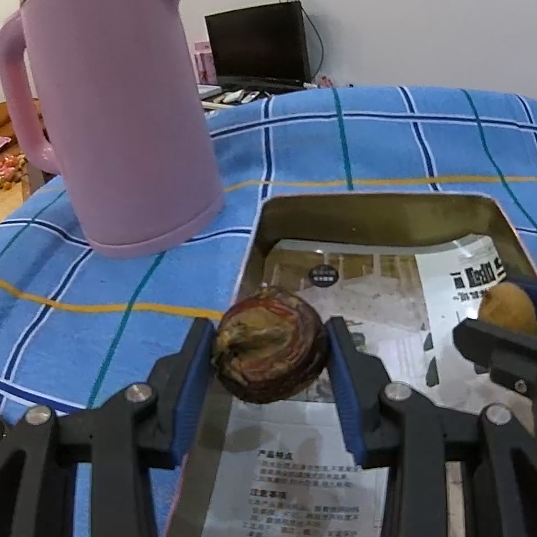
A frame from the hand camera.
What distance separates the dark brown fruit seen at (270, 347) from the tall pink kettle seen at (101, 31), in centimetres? 20.8 cm.
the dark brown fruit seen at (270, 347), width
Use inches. 1.4 in.
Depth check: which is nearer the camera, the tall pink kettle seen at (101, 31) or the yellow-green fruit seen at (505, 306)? The yellow-green fruit.
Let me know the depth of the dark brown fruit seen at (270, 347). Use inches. 3.9 in.
